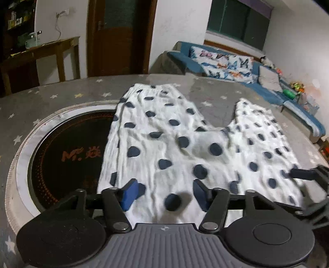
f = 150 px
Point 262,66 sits 2.074 m from the camera.
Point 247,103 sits 0.393 m from the camera.
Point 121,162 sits 0.197 m from the camera.
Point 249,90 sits 0.553 m from the camera.
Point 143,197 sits 0.161 m from the camera.
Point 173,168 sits 0.198 m from the camera.
